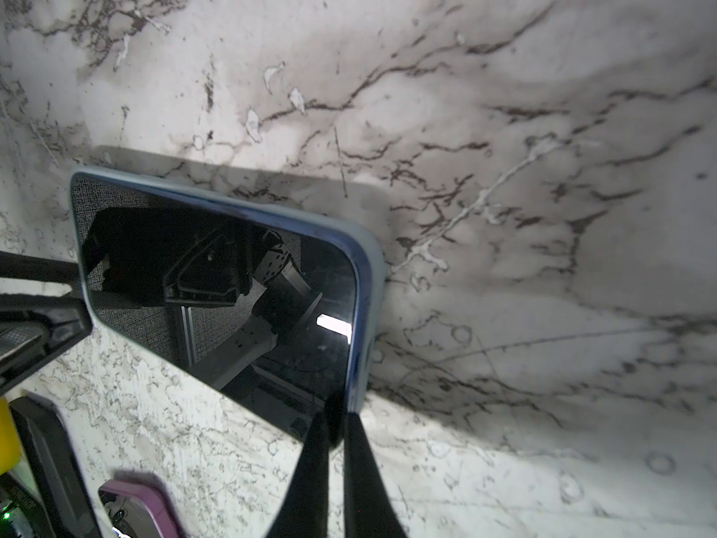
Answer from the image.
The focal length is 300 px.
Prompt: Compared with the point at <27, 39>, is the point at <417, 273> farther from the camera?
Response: Nope

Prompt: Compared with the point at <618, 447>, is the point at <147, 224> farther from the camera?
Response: Yep

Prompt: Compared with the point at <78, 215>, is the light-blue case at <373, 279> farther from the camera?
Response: Nope

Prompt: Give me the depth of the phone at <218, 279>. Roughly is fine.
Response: About 10 cm from the camera.

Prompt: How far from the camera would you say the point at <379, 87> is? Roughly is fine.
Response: It's roughly 8 cm from the lens.

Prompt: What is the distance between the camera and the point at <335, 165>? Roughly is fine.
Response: 9 cm from the camera.

